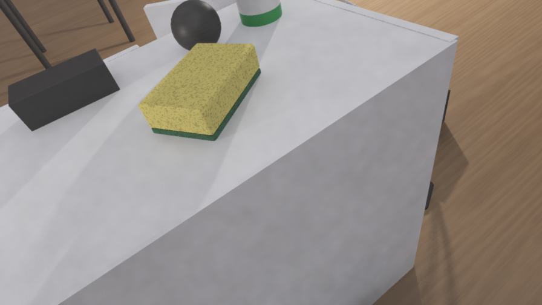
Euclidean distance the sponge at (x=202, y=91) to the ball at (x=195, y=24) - 12.1 centimeters
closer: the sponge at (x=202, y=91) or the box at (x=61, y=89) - the sponge
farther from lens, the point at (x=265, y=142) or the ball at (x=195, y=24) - the ball at (x=195, y=24)
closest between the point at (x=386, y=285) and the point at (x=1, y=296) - the point at (x=1, y=296)
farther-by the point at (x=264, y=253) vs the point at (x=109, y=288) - 8.8 centimeters
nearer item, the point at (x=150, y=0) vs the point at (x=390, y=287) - the point at (x=390, y=287)
